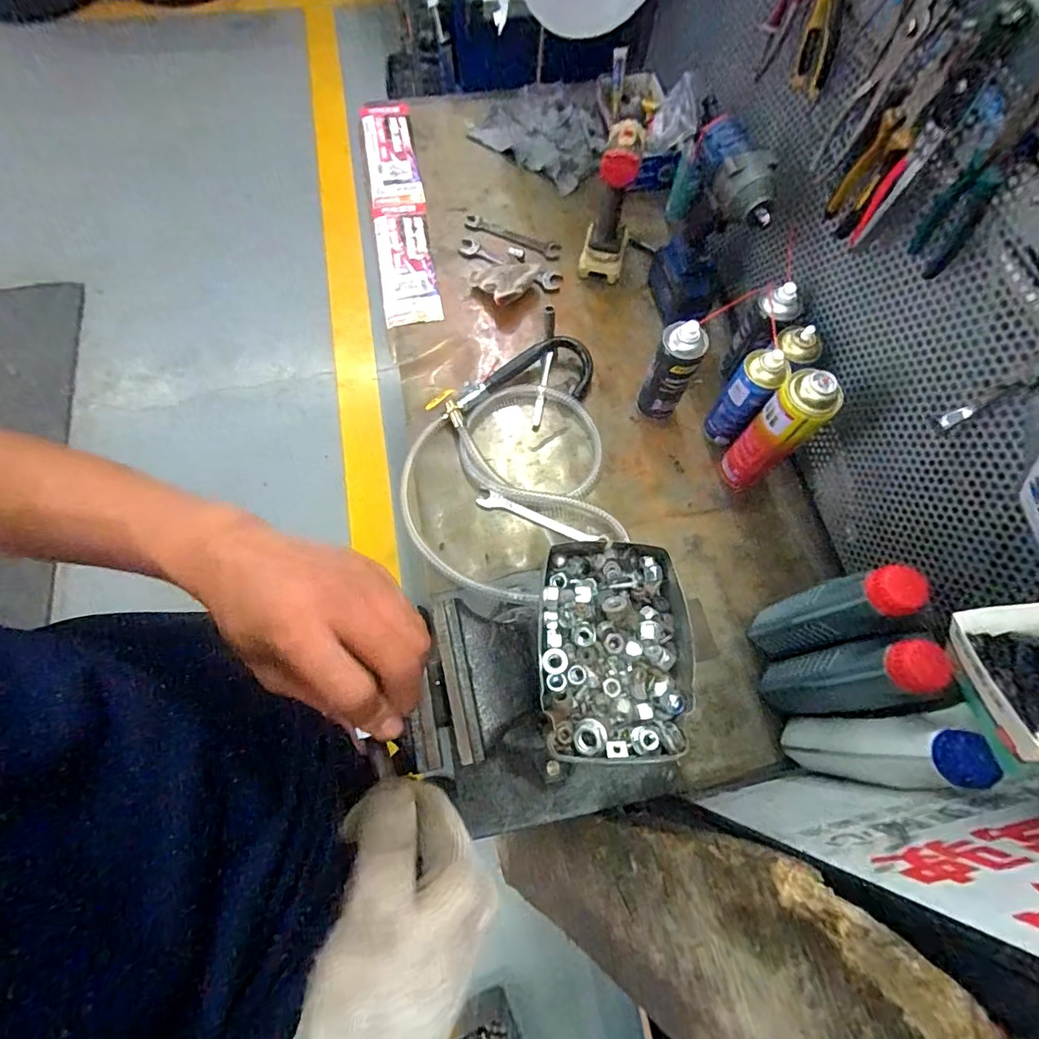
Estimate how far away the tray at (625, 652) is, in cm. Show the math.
Opposite edges: (616, 543), (616, 762)
True size across the view: about 20.2 cm
Apparent size = 762 - 543 = 219 px
Focal length: about 520 px
Distance = focal length * true size / apparent size = 520 * 20.2 / 219 = 48.0 cm
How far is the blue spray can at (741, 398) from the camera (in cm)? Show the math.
Opposite edges: (779, 349), (711, 442)
True size across the view: about 17.0 cm
Apparent size = sqrt((779 - 711)^2 + (442 - 349)^2) = 115 px
Distance = focal length * true size / apparent size = 520 * 17.0 / 115 = 76.9 cm
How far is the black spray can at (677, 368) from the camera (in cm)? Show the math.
Opposite edges: (692, 319), (653, 419)
True size across the view: about 15.9 cm
Apparent size = sqrt((692 - 653)^2 + (419 - 319)^2) = 107 px
Distance = focal length * true size / apparent size = 520 * 15.9 / 107 = 77.3 cm
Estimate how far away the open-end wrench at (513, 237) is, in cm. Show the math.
Opposite edges: (463, 221), (560, 254)
True size across the view: about 19.3 cm
Apparent size = sqrt((560 - 463)^2 + (254 - 221)^2) = 102 px
Distance = focal length * true size / apparent size = 520 * 19.3 / 102 = 98.4 cm
